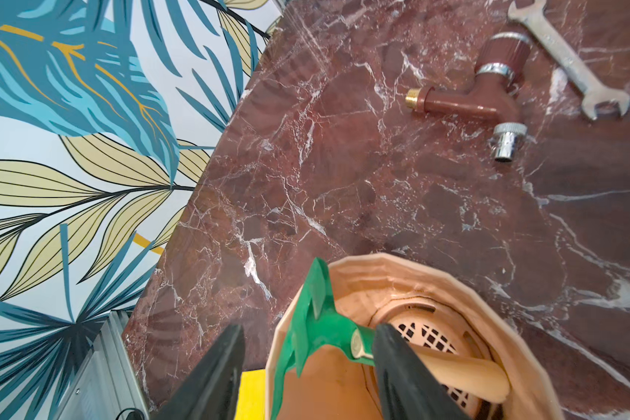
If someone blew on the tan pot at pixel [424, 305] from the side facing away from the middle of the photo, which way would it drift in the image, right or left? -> Left.
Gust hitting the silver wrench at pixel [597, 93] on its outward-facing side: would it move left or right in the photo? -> Left.
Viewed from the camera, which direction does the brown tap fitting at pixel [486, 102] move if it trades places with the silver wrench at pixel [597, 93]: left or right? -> Right.
